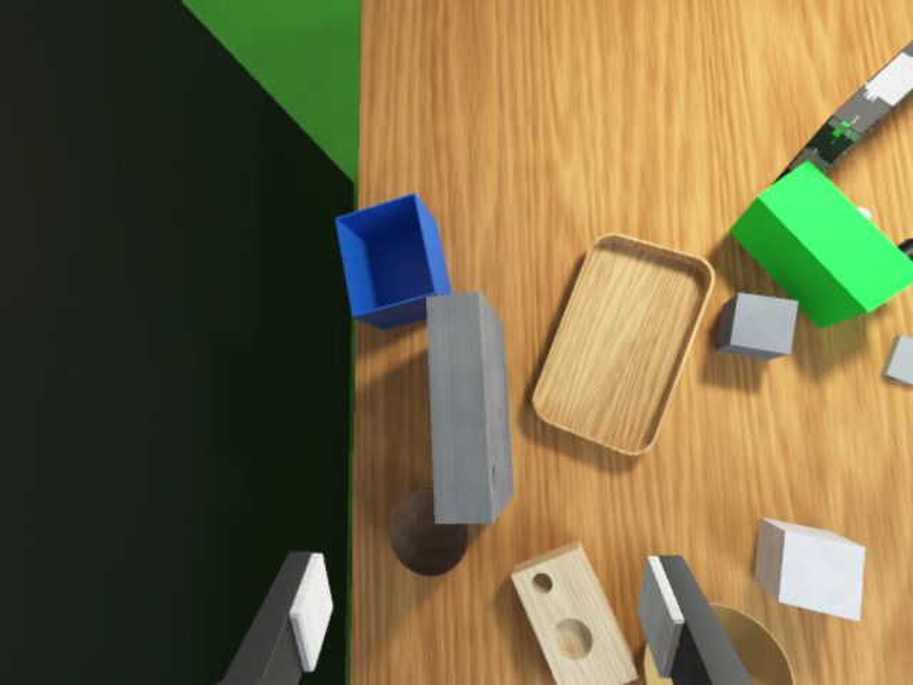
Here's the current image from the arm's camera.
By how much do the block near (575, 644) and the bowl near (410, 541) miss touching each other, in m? 0.050 metres
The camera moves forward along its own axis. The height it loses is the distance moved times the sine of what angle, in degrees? 74°
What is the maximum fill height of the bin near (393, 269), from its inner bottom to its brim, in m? 0.084 metres
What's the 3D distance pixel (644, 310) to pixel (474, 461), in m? 0.262 metres
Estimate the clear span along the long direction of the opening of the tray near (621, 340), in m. 0.210 metres
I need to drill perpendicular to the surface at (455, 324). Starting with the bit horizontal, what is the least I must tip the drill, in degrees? 90°
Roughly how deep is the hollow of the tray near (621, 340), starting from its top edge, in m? 0.023 metres
